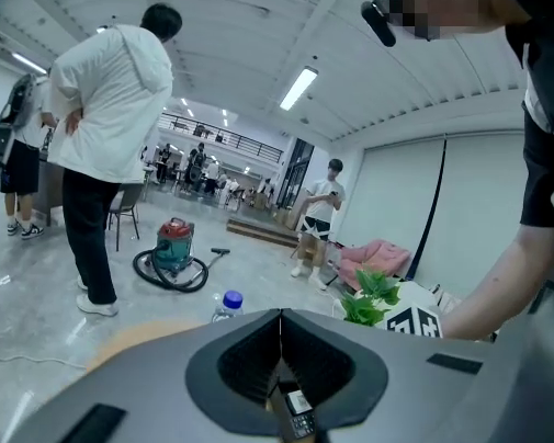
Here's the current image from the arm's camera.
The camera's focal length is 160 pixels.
Measured from the camera, the closer of pixel x=227, y=267 and pixel x=167, y=262 is pixel x=167, y=262.
From the viewpoint of this photo, pixel x=232, y=248 is 7.9 ft away.
Pixel x=404, y=102 sits 5.8 ft from the camera.
The direct distance between pixel x=312, y=280 and pixel x=404, y=102 works out to 9.4 ft.
Given pixel x=312, y=280 and pixel x=305, y=304, the farther one from the lens is pixel x=312, y=280.
Pixel x=154, y=213 sits 8.9 ft from the camera.
The vector from pixel x=167, y=262 to pixel x=305, y=304 has a length of 4.5 ft.
Pixel x=232, y=248 and pixel x=154, y=213 sit about 5.7 ft from each other.
